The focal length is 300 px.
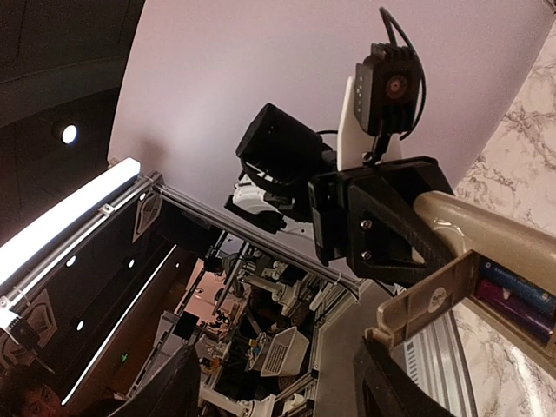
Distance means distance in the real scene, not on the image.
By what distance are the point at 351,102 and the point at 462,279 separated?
0.406 feet

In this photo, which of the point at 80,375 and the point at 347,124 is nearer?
the point at 347,124

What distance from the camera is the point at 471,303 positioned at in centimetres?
10.8

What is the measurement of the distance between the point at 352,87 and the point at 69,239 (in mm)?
636

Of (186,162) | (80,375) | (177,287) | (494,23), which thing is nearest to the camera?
(494,23)

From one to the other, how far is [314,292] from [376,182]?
4.108 ft

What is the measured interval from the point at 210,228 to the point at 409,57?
0.949 meters

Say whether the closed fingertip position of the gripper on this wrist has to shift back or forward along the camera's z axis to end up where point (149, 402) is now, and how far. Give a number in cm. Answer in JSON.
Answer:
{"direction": "back", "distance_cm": 3.4}

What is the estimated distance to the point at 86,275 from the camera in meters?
3.475

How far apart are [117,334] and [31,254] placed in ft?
15.277

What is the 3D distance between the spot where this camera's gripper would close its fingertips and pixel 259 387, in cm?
279.1

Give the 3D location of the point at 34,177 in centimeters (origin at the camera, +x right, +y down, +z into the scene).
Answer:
(-223.6, -27.1, 220.9)

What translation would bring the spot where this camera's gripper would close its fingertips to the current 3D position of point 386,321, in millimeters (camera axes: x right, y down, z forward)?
(35, -14, -5)

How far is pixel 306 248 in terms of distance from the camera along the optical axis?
2.933 ft

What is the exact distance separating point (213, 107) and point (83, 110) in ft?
8.979

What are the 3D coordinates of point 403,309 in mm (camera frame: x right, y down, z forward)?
(44, 35, 90)

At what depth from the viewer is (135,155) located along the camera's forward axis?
0.854 meters

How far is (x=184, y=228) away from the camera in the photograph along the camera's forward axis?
3.417 feet

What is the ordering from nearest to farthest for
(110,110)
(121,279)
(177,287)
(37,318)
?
(37,318)
(110,110)
(121,279)
(177,287)

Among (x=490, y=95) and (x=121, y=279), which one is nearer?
(x=490, y=95)

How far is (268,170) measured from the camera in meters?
0.255

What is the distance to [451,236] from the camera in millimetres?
124

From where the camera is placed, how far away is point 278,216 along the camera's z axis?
56.2cm

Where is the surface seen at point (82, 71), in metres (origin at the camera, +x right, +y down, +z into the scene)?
(-1.705, -1.219, 2.157)

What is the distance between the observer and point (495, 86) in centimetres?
53.9

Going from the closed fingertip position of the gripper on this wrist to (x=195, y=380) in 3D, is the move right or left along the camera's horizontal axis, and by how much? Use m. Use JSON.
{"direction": "left", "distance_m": 0.027}
